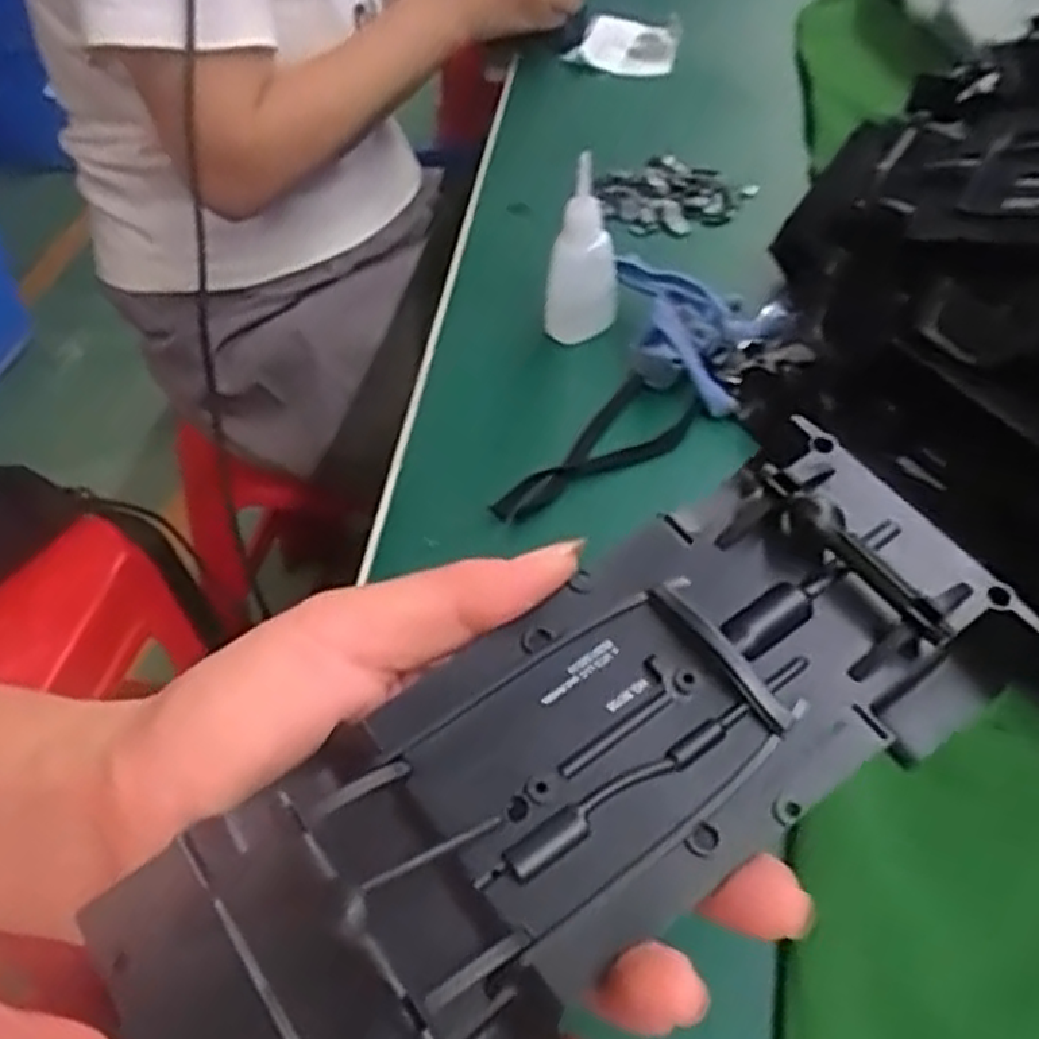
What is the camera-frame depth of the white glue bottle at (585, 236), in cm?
44.7
